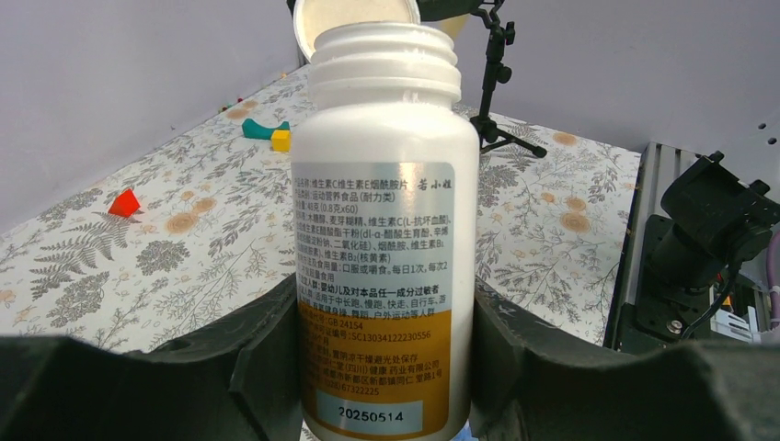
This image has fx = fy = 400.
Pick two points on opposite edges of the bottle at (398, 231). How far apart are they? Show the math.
Actual size: about 4.3 cm
Endpoints: (296, 231), (475, 231)
Apparent size = 475 - 296 = 179 px
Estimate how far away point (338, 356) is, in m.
0.091
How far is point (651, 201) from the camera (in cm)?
57.2
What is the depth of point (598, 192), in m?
0.588
